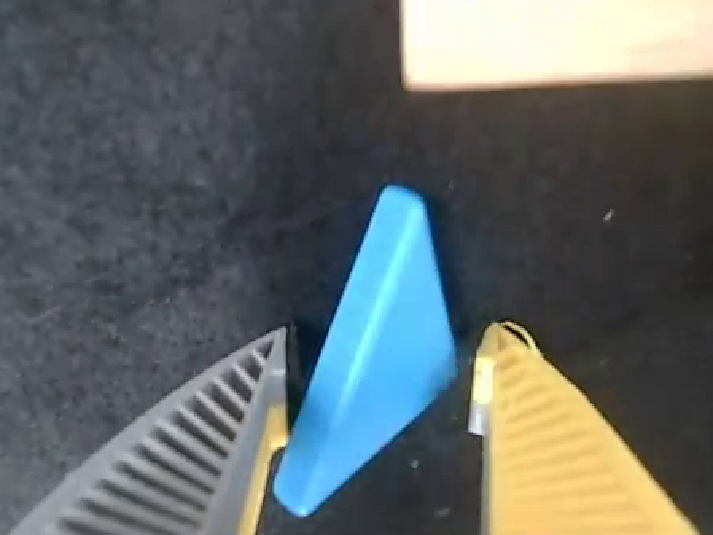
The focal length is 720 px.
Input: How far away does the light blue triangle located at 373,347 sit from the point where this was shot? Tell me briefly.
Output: The depth is 4.3 inches.
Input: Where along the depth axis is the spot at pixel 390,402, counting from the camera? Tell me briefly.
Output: 4.6 inches.
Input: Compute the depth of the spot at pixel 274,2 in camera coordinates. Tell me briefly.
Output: 3.6 inches or so.
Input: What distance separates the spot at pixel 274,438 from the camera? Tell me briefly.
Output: 4.5 inches.
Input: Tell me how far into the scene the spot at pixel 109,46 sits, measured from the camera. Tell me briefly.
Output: Maybe 3.8 inches.
